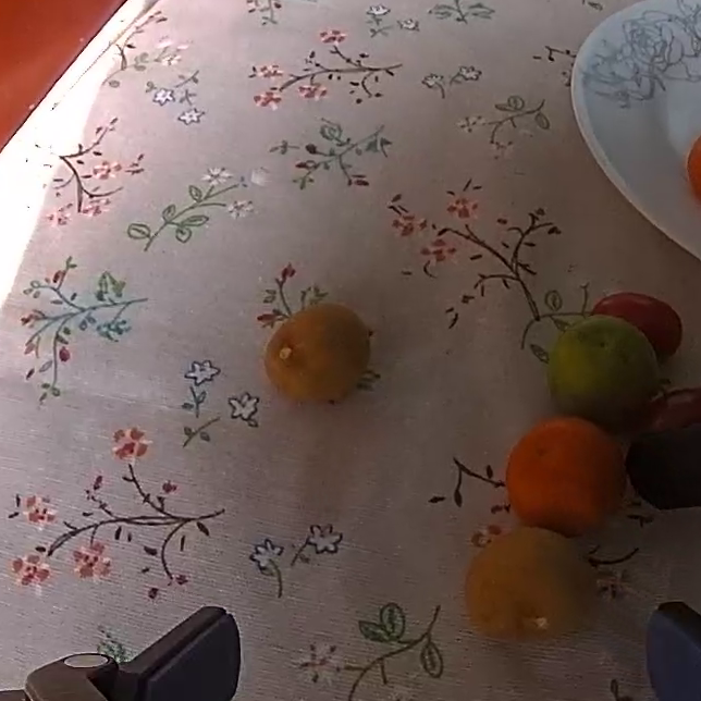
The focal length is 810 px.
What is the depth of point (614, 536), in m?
0.202
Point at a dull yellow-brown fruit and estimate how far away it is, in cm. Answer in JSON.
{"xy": [530, 583], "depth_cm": 17.4}
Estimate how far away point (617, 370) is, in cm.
20.2
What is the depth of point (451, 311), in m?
0.242
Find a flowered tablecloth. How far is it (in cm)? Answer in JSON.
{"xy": [271, 130], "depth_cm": 28.9}
